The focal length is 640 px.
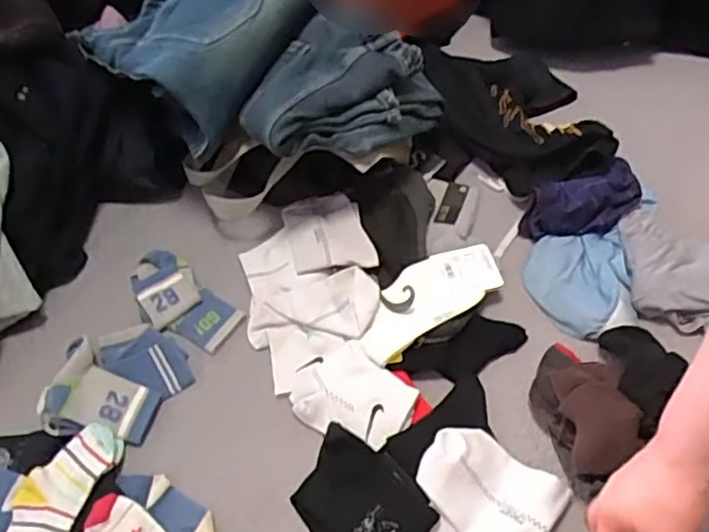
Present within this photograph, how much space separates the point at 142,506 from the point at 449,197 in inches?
20.81

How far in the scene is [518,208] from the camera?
2.808 ft

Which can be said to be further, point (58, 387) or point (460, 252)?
point (460, 252)

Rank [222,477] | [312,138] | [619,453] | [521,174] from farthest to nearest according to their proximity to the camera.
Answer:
1. [521,174]
2. [312,138]
3. [222,477]
4. [619,453]

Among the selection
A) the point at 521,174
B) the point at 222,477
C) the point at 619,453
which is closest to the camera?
the point at 619,453

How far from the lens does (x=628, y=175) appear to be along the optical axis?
2.521ft

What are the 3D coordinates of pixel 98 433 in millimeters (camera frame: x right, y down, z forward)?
(-271, 178, 676)

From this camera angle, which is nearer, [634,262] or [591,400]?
[591,400]

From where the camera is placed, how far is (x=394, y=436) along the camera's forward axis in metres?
0.654

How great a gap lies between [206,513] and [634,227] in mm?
579

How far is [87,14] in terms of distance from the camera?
921 mm

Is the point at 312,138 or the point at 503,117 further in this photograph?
the point at 503,117

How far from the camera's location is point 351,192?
85.5cm

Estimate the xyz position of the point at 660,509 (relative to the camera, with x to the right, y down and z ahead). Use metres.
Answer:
(0.211, 0.167, 0.437)

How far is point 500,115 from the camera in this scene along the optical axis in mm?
903

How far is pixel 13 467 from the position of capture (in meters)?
0.674

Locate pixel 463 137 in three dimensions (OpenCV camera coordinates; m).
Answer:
(0.153, -0.181, 0.891)

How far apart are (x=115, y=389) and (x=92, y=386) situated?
0.99 inches

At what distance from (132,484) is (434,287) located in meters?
0.391

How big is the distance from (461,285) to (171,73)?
41.3 cm

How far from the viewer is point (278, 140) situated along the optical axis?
0.711 m

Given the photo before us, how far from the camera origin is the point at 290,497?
64.5cm

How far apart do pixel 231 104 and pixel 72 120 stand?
0.224m
